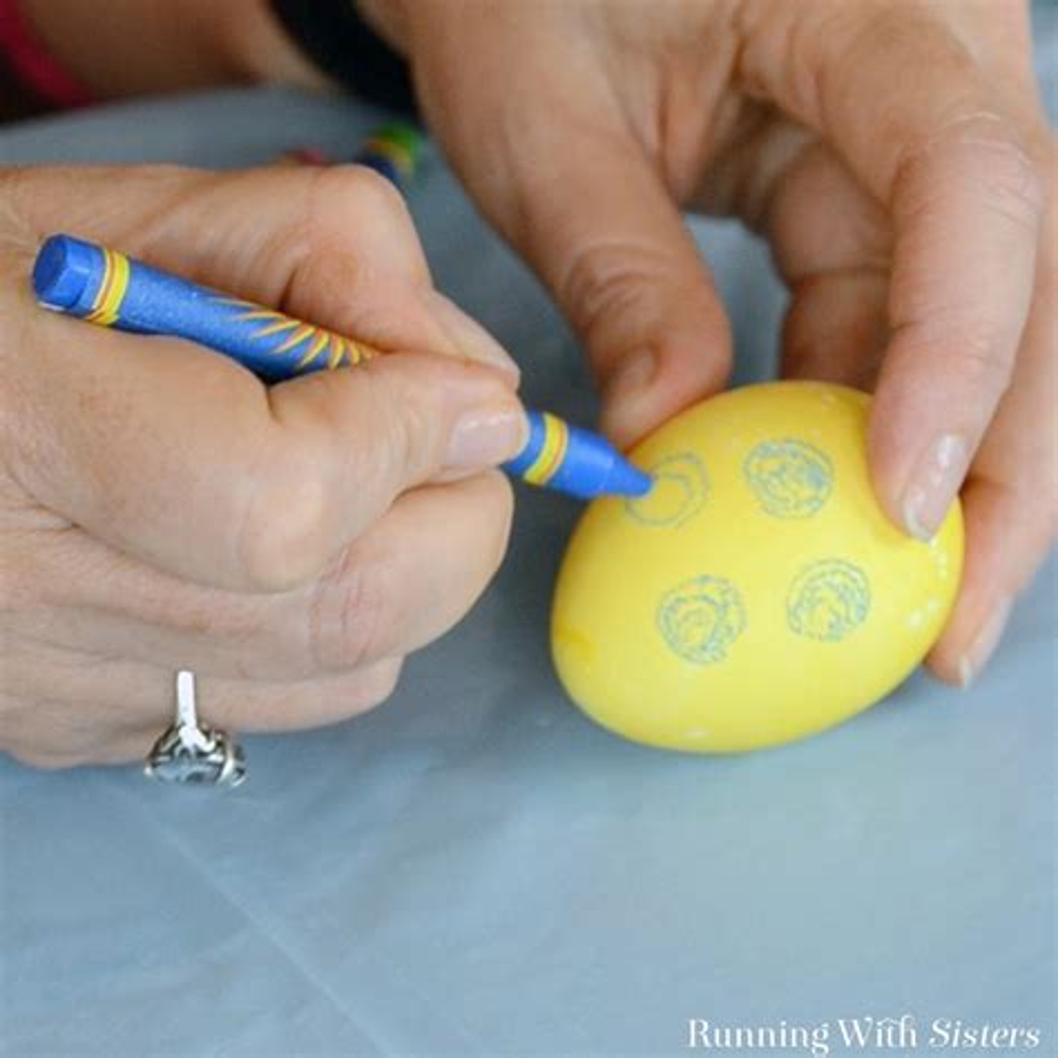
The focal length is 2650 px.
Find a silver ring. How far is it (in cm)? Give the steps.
Pixel: (195, 746)
Endpoints: (177, 672), (215, 784)
Span in the image = √((215 - 177)² + (784 - 672)²) = 118 px
Real span ≈ 1.6 cm
Distance = focal length · real span / span in the image = 2650 · 1.6 / 118 = 35.9 cm
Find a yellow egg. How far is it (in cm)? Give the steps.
Pixel: (748, 579)
Endpoints: (570, 695), (958, 507)
Span in the image = √((958 - 570)² + (695 - 507)²) = 431 px
Real span ≈ 6.1 cm
Distance = focal length · real span / span in the image = 2650 · 6.1 / 431 = 37.5 cm
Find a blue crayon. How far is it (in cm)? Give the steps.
Pixel: (289, 351)
Endpoints: (39, 257), (650, 485)
Span in the image = √((650 - 39)² + (485 - 257)²) = 652 px
Real span ≈ 8.1 cm
Distance = focal length · real span / span in the image = 2650 · 8.1 / 652 = 32.9 cm
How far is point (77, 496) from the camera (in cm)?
32.8
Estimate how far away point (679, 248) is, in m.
0.42
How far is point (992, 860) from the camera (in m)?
0.37
